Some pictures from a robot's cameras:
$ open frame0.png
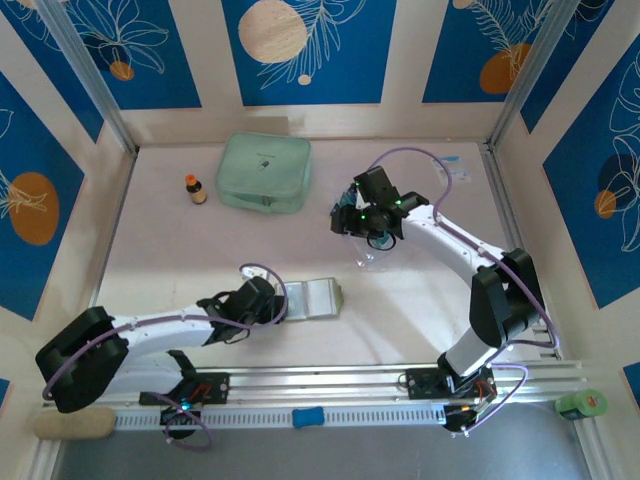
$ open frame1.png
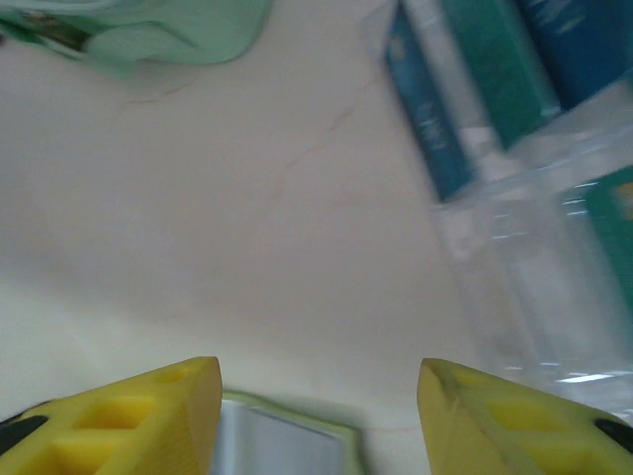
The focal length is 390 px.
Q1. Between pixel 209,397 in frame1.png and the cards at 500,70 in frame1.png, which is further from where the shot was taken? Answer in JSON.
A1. {"value": "cards at 500,70 in frame1.png"}

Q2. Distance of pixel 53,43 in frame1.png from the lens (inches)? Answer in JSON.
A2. {"value_in": 9.5}

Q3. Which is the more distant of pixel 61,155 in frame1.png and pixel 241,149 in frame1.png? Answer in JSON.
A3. {"value": "pixel 61,155 in frame1.png"}

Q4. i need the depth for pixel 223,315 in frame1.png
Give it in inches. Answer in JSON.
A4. {"value_in": 10.4}

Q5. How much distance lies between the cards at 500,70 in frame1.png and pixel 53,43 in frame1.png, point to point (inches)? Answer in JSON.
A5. {"value_in": 10.2}

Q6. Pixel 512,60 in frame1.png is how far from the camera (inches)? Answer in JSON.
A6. {"value_in": 5.4}

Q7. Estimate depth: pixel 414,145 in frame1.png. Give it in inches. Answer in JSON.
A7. {"value_in": 8.1}

